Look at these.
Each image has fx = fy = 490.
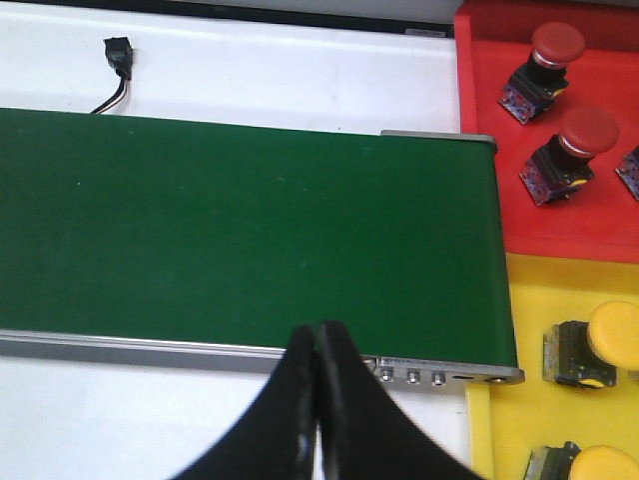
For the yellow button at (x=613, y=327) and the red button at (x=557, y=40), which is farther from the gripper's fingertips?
red button
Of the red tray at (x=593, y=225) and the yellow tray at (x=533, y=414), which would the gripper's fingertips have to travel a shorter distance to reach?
yellow tray
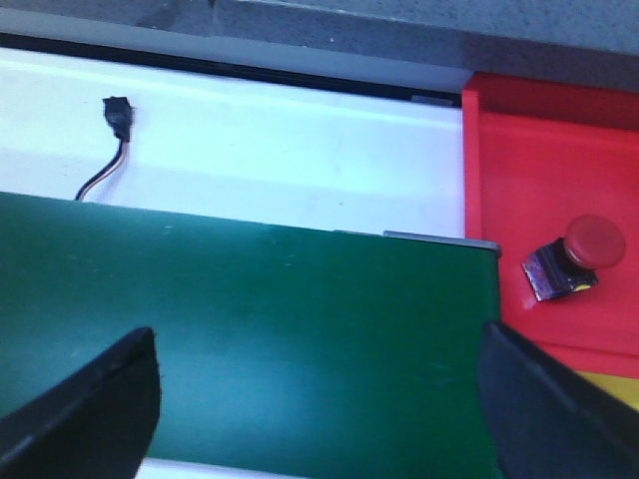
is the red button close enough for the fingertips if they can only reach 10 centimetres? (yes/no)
no
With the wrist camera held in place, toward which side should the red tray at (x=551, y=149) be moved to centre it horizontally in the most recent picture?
left
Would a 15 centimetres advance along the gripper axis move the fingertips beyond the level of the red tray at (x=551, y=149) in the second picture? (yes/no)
no
